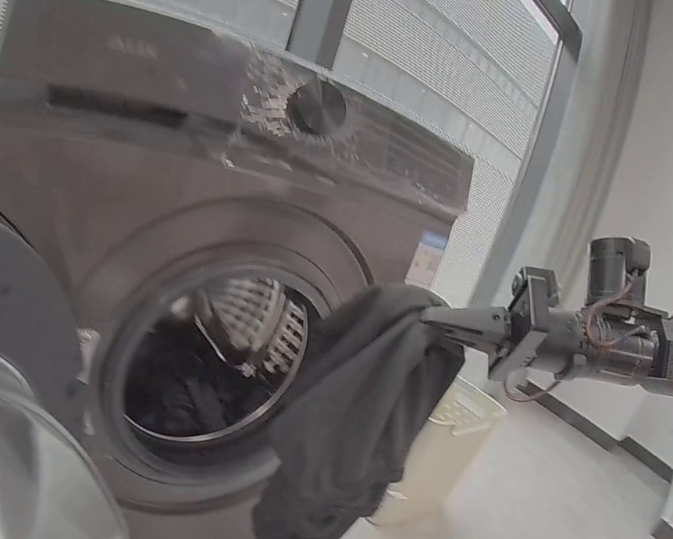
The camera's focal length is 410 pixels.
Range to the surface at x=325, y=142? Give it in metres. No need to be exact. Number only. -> 0.44
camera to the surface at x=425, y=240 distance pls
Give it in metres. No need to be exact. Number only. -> 0.59
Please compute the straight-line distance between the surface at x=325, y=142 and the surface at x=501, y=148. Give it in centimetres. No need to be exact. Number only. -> 186
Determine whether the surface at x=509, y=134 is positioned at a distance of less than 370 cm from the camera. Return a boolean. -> true
